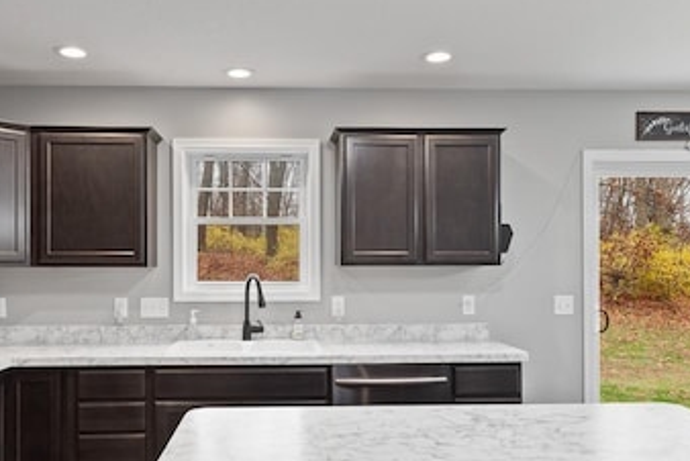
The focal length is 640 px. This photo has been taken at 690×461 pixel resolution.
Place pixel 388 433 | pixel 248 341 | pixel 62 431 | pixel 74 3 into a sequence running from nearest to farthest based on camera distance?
1. pixel 388 433
2. pixel 74 3
3. pixel 62 431
4. pixel 248 341

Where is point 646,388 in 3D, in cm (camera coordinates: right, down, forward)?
(195, 105, 432)

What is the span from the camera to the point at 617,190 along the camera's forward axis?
171 inches

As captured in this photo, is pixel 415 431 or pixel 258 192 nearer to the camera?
pixel 415 431

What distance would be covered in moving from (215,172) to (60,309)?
1.28m

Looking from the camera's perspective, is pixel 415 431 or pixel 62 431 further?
pixel 62 431

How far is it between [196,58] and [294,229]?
48.2 inches

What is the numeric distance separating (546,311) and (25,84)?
11.6ft

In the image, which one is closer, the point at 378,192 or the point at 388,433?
the point at 388,433

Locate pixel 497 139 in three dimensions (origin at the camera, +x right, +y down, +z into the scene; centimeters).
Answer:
(86, -52, 381)

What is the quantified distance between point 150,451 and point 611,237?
3.16m

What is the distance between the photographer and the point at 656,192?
4.37 metres

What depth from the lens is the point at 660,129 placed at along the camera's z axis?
168 inches

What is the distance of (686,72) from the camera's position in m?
3.90

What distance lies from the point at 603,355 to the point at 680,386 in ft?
1.93

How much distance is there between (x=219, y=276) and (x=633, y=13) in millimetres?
2617

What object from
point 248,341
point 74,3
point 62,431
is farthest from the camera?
point 248,341

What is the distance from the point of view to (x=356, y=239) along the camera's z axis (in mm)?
3743

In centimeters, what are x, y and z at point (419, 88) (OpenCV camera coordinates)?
(45, -88, 410)

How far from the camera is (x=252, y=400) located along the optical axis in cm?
325

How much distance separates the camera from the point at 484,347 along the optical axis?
3638mm

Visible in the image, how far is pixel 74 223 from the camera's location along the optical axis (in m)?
3.53

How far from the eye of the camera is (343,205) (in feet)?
12.3
